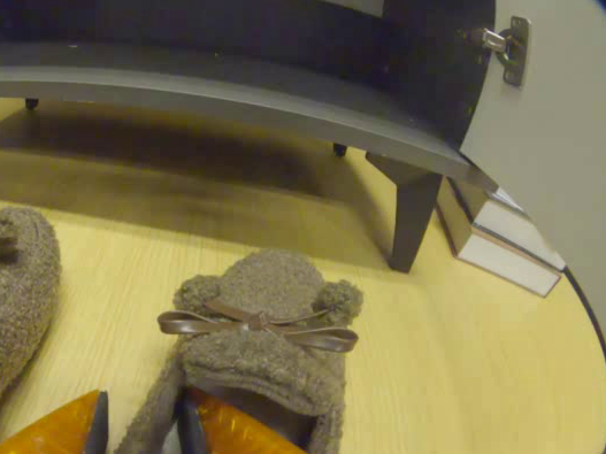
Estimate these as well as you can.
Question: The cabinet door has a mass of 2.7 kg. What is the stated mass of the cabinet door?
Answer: The stated mass of the cabinet door is 2.7 kg.

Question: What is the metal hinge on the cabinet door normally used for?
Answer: It is normally used to attach the door to the cabinet and allow it to swing open and closed.

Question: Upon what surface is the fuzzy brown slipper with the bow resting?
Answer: On the pale wood floor

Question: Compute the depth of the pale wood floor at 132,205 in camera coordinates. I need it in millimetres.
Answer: Looks like 284 millimeters.

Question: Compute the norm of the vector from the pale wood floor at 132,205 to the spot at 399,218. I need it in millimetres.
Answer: approx 231 millimeters

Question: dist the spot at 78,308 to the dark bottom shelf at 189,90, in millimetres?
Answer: It's about 169 millimeters.

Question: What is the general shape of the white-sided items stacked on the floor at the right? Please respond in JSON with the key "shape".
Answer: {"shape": "rectangular"}

